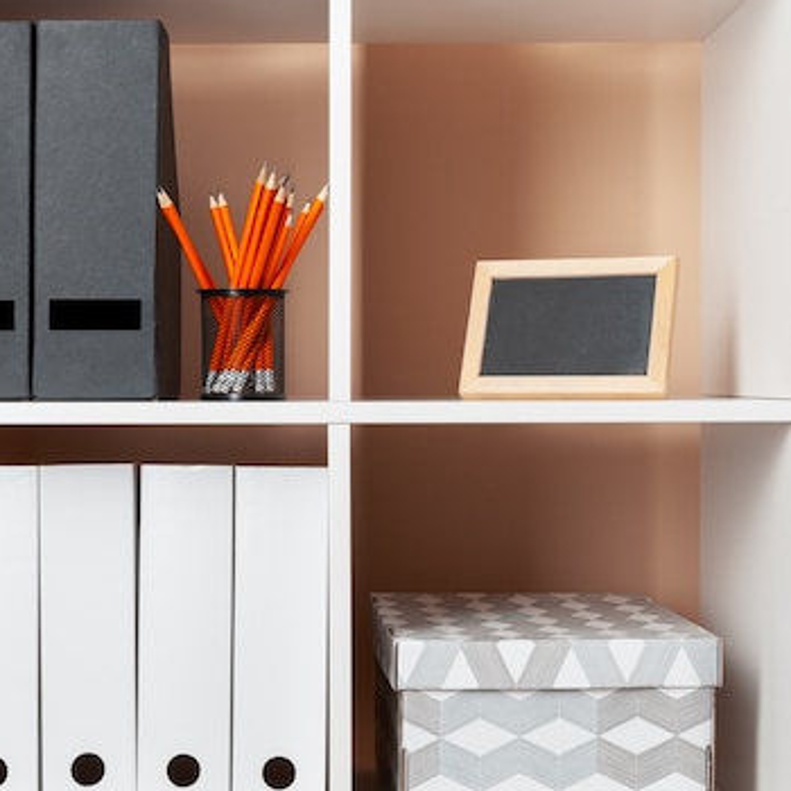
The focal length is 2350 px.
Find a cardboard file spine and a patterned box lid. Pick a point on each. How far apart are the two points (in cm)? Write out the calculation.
Cardboard file spine: pixel (105, 211), depth ≈ 195.9 cm
Patterned box lid: pixel (536, 642), depth ≈ 198.5 cm
Difference across the image ≈ 51.2 cm
Depth difference = 198.5 - 195.9 = 2.6 cm
Distance = sqrt(difference across the image^2 + depth difference^2) = sqrt(51.2^2 + 2.6^2) = 51.3 cm
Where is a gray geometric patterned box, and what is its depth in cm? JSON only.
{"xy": [545, 719], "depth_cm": 198.9}
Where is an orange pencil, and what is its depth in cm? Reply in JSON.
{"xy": [254, 231], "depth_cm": 199.7}
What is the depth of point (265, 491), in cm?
197.6
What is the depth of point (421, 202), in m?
2.29
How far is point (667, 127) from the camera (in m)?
2.28
